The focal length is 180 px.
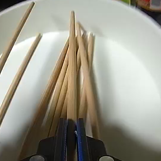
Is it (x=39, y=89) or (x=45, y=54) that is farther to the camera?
(x=45, y=54)

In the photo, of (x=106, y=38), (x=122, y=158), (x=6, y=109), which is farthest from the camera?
(x=106, y=38)

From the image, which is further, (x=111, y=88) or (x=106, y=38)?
(x=106, y=38)

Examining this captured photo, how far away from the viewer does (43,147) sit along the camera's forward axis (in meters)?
0.090

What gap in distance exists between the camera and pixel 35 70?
22.9 cm

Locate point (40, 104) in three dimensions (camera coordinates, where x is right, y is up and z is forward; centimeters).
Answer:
(-4.3, -2.6, 19.2)

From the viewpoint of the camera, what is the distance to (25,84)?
22.1 centimetres

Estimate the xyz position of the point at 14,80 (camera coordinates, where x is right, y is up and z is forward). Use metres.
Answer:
(-0.084, 0.000, 0.222)

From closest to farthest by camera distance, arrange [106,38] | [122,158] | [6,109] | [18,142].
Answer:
[122,158] < [18,142] < [6,109] < [106,38]

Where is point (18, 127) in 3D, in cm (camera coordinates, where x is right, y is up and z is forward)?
(-6.9, -5.3, 19.3)

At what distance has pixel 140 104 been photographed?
179 millimetres

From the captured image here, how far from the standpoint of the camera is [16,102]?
8.27 inches

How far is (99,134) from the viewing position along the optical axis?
16.2 cm

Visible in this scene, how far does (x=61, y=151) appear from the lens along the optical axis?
8.5 centimetres

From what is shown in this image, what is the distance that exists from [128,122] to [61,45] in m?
0.133

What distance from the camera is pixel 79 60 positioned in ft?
0.697

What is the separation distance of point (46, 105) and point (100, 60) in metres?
0.081

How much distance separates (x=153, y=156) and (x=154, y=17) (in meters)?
0.192

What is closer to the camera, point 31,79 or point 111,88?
point 111,88

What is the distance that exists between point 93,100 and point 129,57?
7.0cm

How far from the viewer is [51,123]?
0.179 metres

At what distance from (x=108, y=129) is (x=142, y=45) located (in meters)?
0.093
